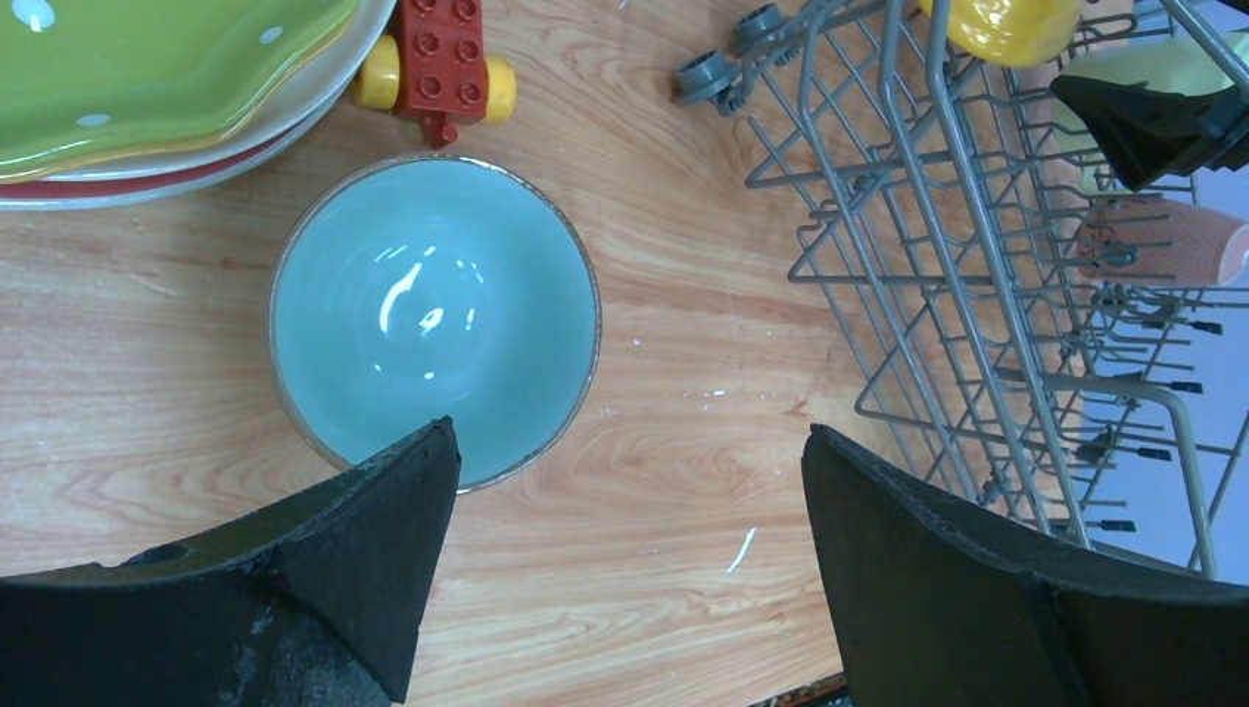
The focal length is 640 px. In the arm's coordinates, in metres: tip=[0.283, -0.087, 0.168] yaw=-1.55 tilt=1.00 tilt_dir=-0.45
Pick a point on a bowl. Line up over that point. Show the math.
Bowl: at (430, 323)
Spot straight below the gripper: (446, 388)
Gap right in the picture ≈ -0.005 m
Gap up in the picture ≈ 0.026 m
Picture right, in the arm's axes = (cos(yaw), sin(yaw)) = (cos(-1.55), sin(-1.55)) = (0.021, -1.000)
Picture up, in the arm's axes = (-sin(yaw), cos(yaw)) = (1.000, 0.021)
Move = gap right × picture right + gap up × picture up = -0.005 × (0.021, -1.000) + 0.026 × (1.000, 0.021) = (0.026, 0.006) m
New position = tip + move = (0.283, -0.087) + (0.026, 0.006) = (0.309, -0.081) m
Length of the move = √(0.026² + 0.006²) = 0.027 m
Lined up before the move (within 0.02 m)? 0.027 ≥ 0.02, so no
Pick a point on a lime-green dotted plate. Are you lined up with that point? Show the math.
Lime-green dotted plate: at (136, 77)
Spot straight below the gripper: (446, 388)
Gap right in the picture ≈ -0.095 m
Gap up in the picture ≈ 0.088 m
Picture right, in the arm's axes = (cos(yaw), sin(yaw)) = (cos(-1.55), sin(-1.55)) = (0.021, -1.000)
Picture up, in the arm's axes = (-sin(yaw), cos(yaw)) = (1.000, 0.021)
Move = gap right × picture right + gap up × picture up = -0.095 × (0.021, -1.000) + 0.088 × (1.000, 0.021) = (0.086, 0.097) m
New position = tip + move = (0.283, -0.087) + (0.086, 0.097) = (0.369, 0.010) m
Length of the move = √(0.086² + 0.097²) = 0.130 m
Lined up (within 0.02 m)? 0.130 ≥ 0.02, so no
